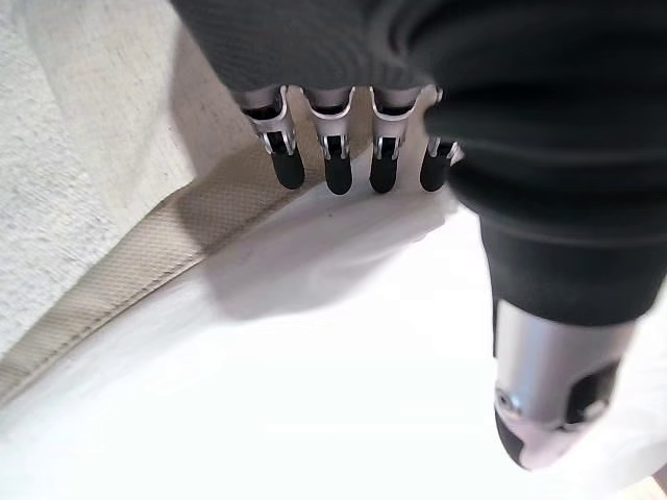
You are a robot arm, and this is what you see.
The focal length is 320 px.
Question: Check whether the distance from the camera to the surface at (x=237, y=398) exceeds 30cm. Write 1 for yes and 0 for no.
Answer: 0

Question: What's the depth to the surface at (x=217, y=197)? (Unit: cm)
Answer: 15.8cm

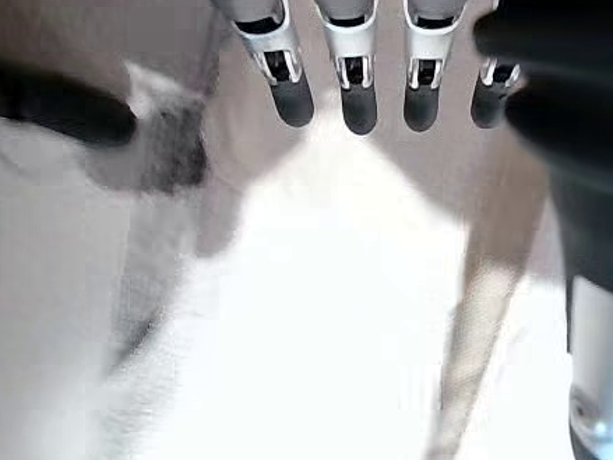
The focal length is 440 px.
Question: Check whether the distance from the camera to the surface at (x=550, y=175) exceeds 10cm. Write 1 for yes and 0 for no.
Answer: 0

Question: What's the depth to the surface at (x=101, y=197)? (Unit: cm)
Answer: 61.9cm

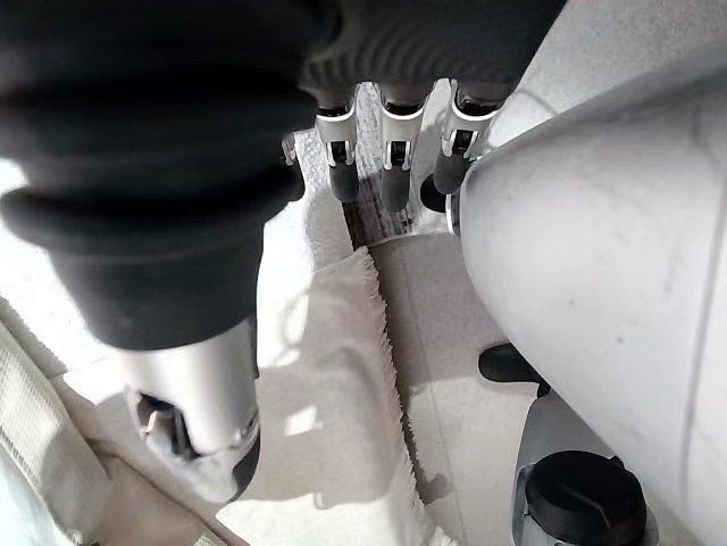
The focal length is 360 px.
Question: Check whether the distance from the camera to the surface at (x=191, y=509) exceeds 79cm. Write 1 for yes and 0 for no.
Answer: 0

Question: What's the depth to the surface at (x=99, y=397)? (Unit: cm)
Answer: 34.3cm

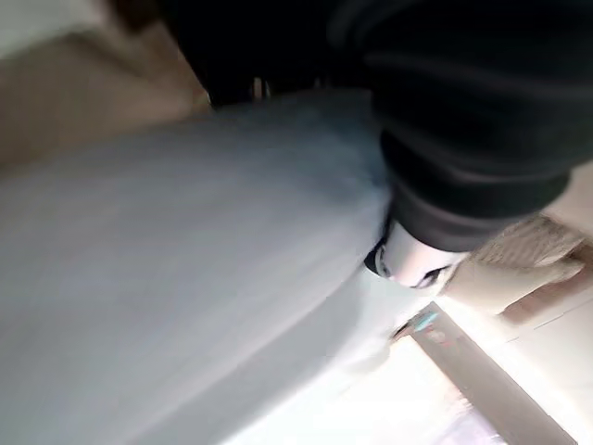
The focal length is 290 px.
Question: Check whether the distance from the camera to the surface at (x=526, y=60) exceeds 7cm. Write 1 for yes and 0 for no.
Answer: 1

